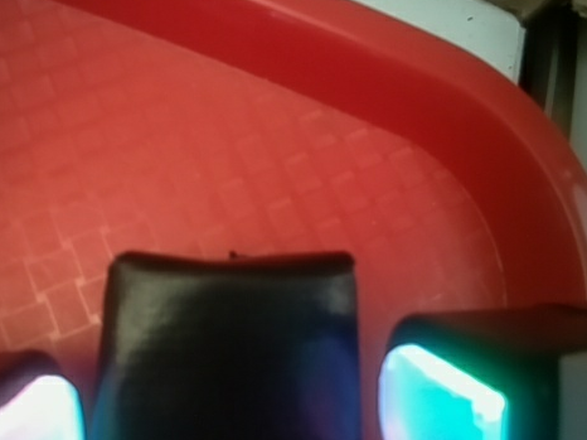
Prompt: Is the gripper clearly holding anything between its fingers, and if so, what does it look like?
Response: Possibly a dark, boxy object; contact isn't clear

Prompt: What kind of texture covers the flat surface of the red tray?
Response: A woven, basket-like pattern

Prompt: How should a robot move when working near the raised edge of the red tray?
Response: Move slowly and keep clear of the raised rim so the gripper doesn't bump it or shift the tray.

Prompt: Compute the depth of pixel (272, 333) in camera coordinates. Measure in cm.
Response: 6.3 centimetres

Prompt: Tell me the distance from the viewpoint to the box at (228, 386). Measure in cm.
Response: 6.0 centimetres

